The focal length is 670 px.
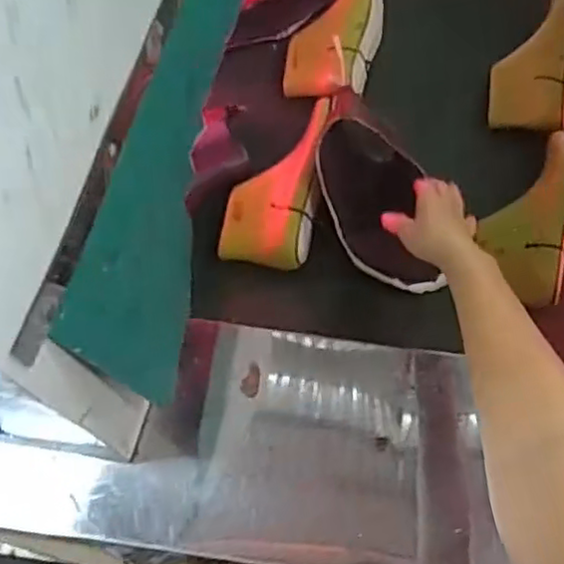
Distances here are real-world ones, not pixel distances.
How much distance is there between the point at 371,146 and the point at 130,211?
1.298 feet

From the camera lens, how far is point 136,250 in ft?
1.928

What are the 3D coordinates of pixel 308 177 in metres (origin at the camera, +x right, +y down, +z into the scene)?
(0.034, -0.125, 0.792)

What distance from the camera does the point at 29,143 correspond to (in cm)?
43.3

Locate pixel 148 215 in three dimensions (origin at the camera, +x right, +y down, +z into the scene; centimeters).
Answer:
(-11.2, -5.9, 60.0)

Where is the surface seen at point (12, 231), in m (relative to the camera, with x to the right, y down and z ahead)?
(-0.159, -0.032, 0.429)

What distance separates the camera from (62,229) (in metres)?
0.484

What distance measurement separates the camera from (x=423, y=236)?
1.987ft

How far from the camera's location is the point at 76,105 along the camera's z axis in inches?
18.81

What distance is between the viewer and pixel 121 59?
1.714 ft

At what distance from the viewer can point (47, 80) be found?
17.30 inches

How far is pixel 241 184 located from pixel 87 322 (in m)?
0.342

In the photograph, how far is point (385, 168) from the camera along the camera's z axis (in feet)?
2.829

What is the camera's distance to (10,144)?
41.4 cm
